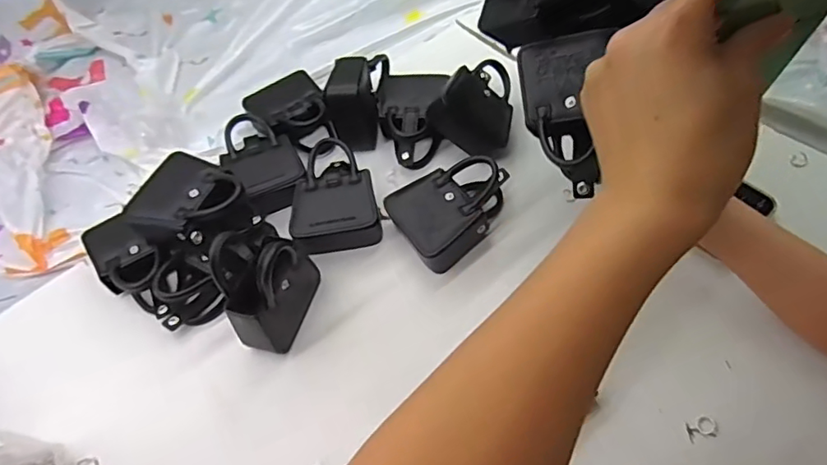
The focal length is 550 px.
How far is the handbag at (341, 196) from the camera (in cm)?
49.7
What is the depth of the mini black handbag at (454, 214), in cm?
47.6
